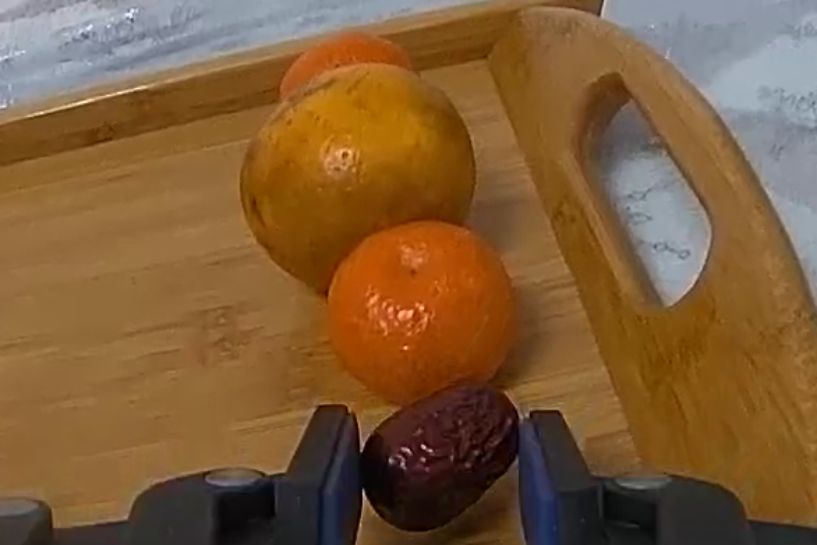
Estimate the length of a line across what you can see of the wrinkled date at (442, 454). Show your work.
Real size ≈ 1.7 cm
Edge pixels: (409, 406), (475, 502)
Size in the image = √((475 − 409)² + (502 − 406)²) = 116 px
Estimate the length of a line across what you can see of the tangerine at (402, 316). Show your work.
Real size ≈ 3.7 cm
Edge pixels: (329, 336), (513, 286)
Size in the image = √((513 − 329)² + (336 − 286)²) = 191 px
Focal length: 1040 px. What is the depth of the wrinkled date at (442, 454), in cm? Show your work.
Distance = focal length × real size ÷ size in the image = 1040 × 1.7 ÷ 116 = 15.2 cm
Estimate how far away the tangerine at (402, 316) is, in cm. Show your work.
Distance = focal length × real size ÷ size in the image = 1040 × 3.7 ÷ 191 = 20.1 cm
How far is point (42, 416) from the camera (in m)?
0.22
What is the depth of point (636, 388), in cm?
19.3
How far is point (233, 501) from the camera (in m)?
0.10
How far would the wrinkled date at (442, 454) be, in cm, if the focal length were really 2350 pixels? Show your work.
Distance = focal length × real size ÷ size in the image = 2350 × 1.7 ÷ 116 = 34.4 cm
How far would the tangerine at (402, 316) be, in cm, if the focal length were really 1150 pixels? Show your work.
Distance = focal length × real size ÷ size in the image = 1150 × 3.7 ÷ 191 = 22.3 cm
